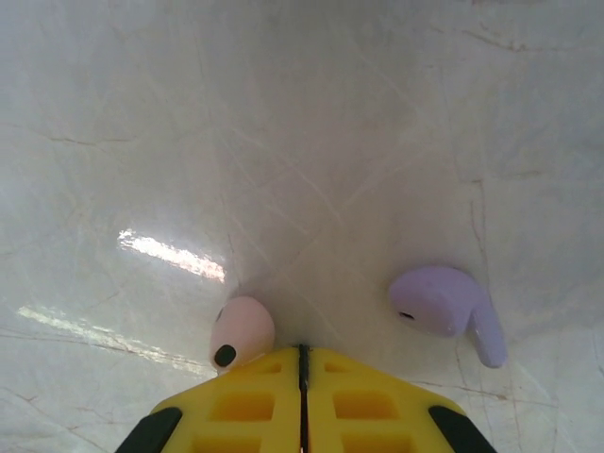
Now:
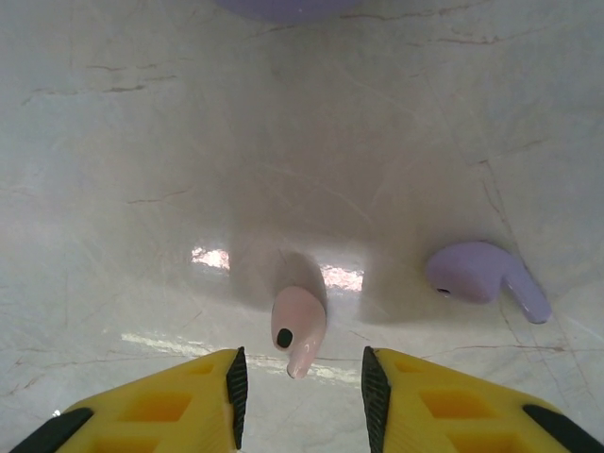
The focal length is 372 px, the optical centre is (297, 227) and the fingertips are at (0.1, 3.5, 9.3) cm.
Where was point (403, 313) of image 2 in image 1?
[353, 334]
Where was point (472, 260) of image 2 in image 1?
[444, 287]
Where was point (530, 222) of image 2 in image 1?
[508, 258]
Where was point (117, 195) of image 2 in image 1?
[37, 126]
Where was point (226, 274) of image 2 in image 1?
[158, 252]
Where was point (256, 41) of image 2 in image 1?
out of view
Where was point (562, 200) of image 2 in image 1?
[544, 241]
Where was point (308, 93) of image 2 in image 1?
[304, 56]
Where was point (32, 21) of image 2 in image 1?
out of view
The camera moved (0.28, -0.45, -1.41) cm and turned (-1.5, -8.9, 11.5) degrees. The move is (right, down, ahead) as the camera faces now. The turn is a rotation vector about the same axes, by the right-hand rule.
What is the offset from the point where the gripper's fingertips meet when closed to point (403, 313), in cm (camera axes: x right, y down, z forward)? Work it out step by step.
In image 1: (353, 334)
Lens distortion: small
Corrected for the turn = (353, 334) rotated by (1.5, 8.9, -11.5) degrees = (433, 308)
Parallax in x = 433 - 403 = 30 px
Pixels from centre = 433 - 297 = 136 px
Depth = (focal length * move right - pixels from centre * move ahead) / parallax = (372 * 0.28 - 136 * (-1.41)) / 30 = (104.16 - (-191.76)) / 30 = 295.92 / 30 = 9.9 cm
Right of the camera = (x - centre x) * depth / focal length = (403 - 297) * 9.9 / 372 = 2.8 cm
Down from the camera = (y - centre y) * depth / focal length = (313 - 227) * 9.9 / 372 = 2.3 cm
Offset = (right, down, depth) - fingertips = (2.8, 2.3, 9.9) - (0.1, 3.5, 9.3) = (2.7, -1.2, 0.6) cm
Between the fingers? maybe
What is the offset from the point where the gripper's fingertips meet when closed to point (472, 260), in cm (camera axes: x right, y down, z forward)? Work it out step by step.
In image 1: (444, 287)
Lens distortion: small
Corrected for the turn = (444, 287) rotated by (1.5, 8.9, -11.5) degrees = (524, 243)
Parallax in x = 524 - 472 = 52 px
Pixels from centre = 524 - 297 = 227 px
Depth = (focal length * move right - pixels from centre * move ahead) / parallax = (372 * 0.28 - 227 * (-1.41)) / 52 = (104.16 - (-320.07)) / 52 = 424.23 / 52 = 8.2 cm
Right of the camera = (x - centre x) * depth / focal length = (472 - 297) * 8.2 / 372 = 3.9 cm
Down from the camera = (y - centre y) * depth / focal length = (260 - 227) * 8.2 / 372 = 0.7 cm
Offset = (right, down, depth) - fingertips = (3.9, 0.7, 8.2) - (0.1, 3.5, 9.3) = (3.8, -2.8, -1.1) cm
Between the fingers? no
